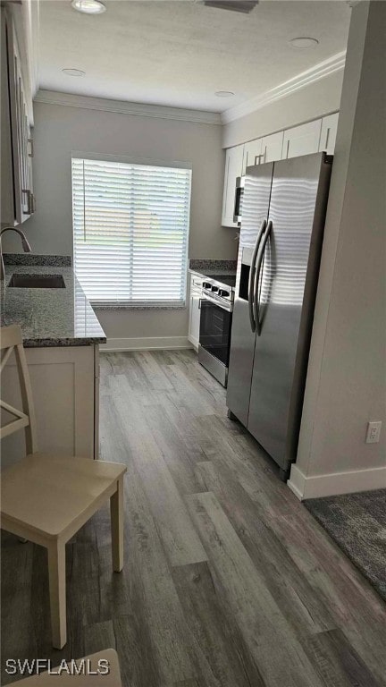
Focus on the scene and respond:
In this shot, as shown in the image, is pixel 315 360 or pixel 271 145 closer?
pixel 315 360

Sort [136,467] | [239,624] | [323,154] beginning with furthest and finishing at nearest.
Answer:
[136,467], [323,154], [239,624]

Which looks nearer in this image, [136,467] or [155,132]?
[136,467]

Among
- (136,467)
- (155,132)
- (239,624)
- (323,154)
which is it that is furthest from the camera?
(155,132)

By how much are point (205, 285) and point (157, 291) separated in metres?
0.81

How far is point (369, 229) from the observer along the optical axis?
2.29 meters

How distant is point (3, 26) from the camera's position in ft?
6.04

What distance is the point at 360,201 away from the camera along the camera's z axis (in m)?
2.23

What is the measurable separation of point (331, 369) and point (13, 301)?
1818mm

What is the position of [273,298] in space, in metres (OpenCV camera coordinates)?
(0.48, -0.27, 2.74)

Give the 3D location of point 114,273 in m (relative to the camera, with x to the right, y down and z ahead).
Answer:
(-0.86, -0.77, 5.05)

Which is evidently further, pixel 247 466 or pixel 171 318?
pixel 171 318

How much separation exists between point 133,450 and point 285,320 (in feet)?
4.24

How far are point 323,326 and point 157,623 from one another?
60.6 inches

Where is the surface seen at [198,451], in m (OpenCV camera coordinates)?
(0.04, 0.72, 3.05)

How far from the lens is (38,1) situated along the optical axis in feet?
7.78

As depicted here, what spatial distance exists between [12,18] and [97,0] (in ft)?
2.23

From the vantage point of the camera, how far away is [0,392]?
192 cm

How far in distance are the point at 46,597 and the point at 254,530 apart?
1012mm

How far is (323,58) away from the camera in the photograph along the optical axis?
2.96 meters

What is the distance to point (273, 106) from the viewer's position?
3840 mm

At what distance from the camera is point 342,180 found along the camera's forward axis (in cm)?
221

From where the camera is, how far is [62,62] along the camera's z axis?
11.1 ft
